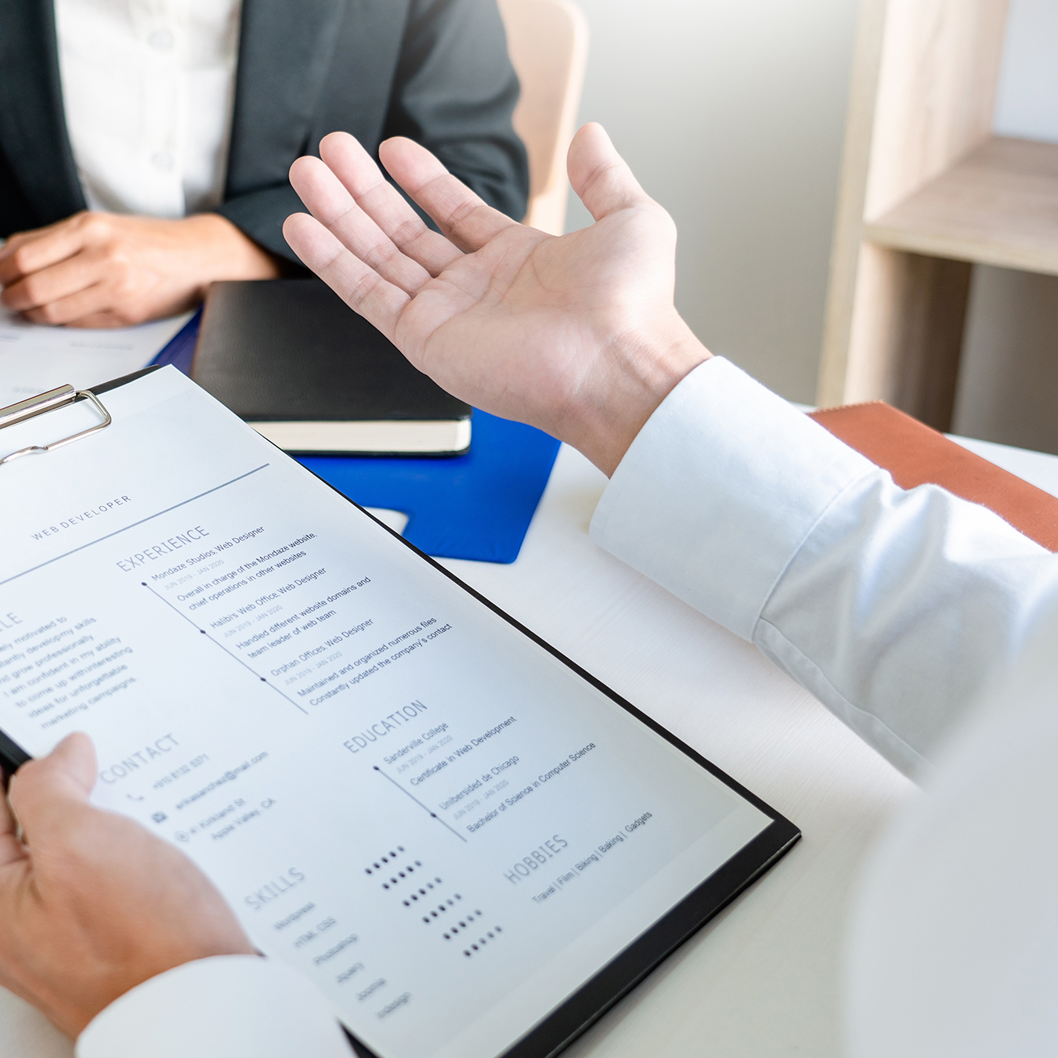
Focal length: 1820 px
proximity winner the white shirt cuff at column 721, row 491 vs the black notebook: the white shirt cuff
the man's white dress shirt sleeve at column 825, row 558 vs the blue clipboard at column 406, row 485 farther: the blue clipboard
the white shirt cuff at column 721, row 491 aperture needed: 99 mm
